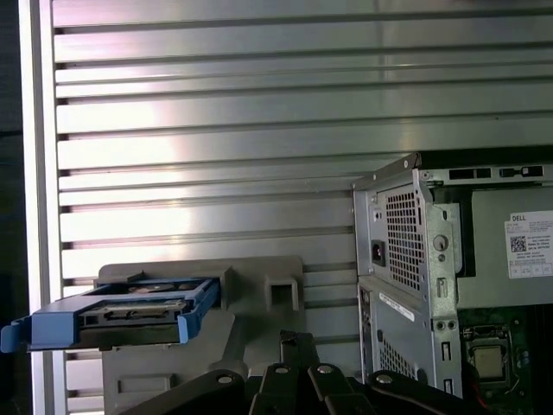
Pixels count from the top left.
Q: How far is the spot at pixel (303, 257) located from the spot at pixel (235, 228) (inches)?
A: 3.2
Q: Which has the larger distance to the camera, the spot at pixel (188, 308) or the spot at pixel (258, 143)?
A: spot at pixel (258, 143)
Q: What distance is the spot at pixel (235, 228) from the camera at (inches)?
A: 14.7
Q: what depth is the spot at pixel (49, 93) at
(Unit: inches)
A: 14.7
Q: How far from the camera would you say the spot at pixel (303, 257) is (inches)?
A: 14.7
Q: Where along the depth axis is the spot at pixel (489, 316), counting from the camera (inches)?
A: 14.1
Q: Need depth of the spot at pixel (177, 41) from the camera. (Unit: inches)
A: 14.9
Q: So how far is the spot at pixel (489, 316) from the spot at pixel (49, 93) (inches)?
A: 21.0
